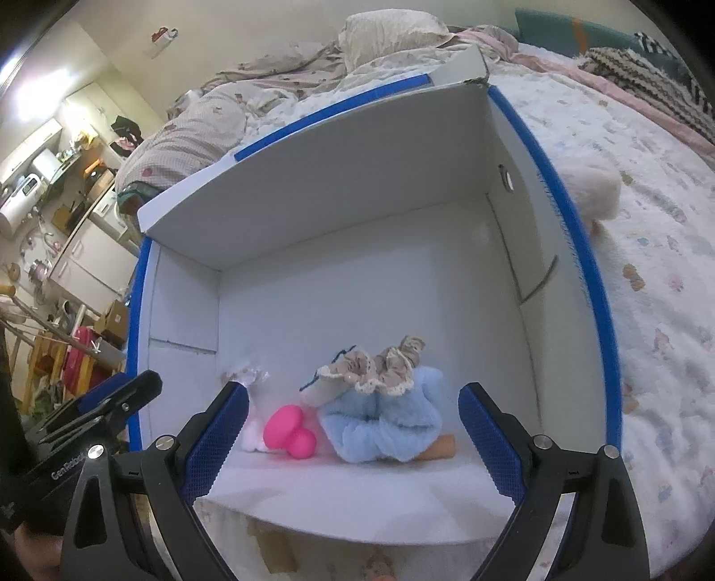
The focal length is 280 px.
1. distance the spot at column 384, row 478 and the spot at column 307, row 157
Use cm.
The spot at column 384, row 478 and the spot at column 307, row 157 are 22.8 centimetres apart.
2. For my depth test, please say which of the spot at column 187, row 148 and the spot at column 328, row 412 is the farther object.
Of the spot at column 187, row 148 and the spot at column 328, row 412, the one with the larger depth is the spot at column 187, row 148.
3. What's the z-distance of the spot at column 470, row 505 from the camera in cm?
Relative to the camera, the spot at column 470, row 505 sits at a depth of 10.0 centimetres.
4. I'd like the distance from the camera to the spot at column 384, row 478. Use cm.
From the viewpoint of this photo, the spot at column 384, row 478 is 15.5 centimetres away.
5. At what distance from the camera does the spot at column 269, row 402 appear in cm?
In this image, the depth of the spot at column 269, row 402 is roughly 25.3 centimetres.
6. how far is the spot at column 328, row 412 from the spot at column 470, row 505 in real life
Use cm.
The real-world distance between the spot at column 470, row 505 and the spot at column 328, row 412 is approximately 12.4 centimetres.
